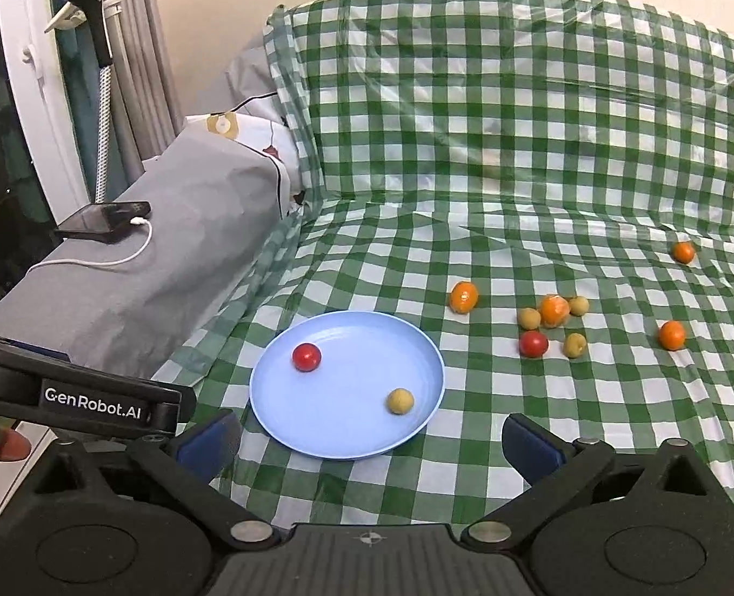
The distance of the red fruit at 306,357 from the surface at 323,185 is about 39.9 cm.
Of the red fruit at 306,357 and the surface at 533,493, the shallower in depth is the surface at 533,493.
Of the blue plate at 353,443 and the checked cloth at 537,200, the more distant from the viewpoint is the checked cloth.
The camera is separated from the surface at 113,98 by 72.4 cm.
